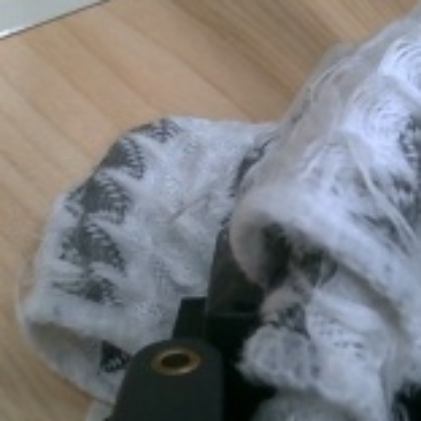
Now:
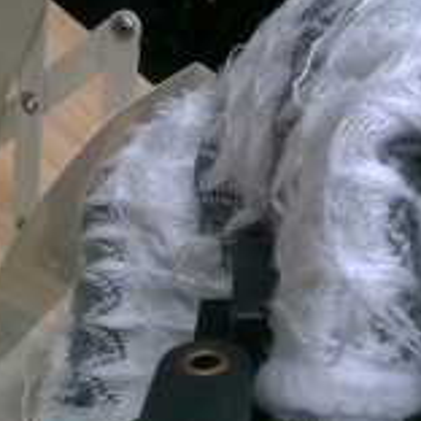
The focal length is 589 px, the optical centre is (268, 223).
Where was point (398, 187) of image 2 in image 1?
moved
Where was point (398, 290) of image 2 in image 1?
moved
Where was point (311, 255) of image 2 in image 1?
moved
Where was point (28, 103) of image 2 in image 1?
out of view
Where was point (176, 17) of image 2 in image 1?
out of view
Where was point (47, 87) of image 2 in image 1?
out of view
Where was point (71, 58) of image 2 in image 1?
out of view
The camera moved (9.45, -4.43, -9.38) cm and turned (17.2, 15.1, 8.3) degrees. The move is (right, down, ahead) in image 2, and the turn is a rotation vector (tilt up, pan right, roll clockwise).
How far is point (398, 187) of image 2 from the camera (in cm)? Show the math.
Same point in image 1: it moved, so can't triangulate
Depth by eye: about 7.6 cm
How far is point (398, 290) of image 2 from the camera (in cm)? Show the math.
Same point in image 1: it moved, so can't triangulate
Depth by eye: about 7.2 cm
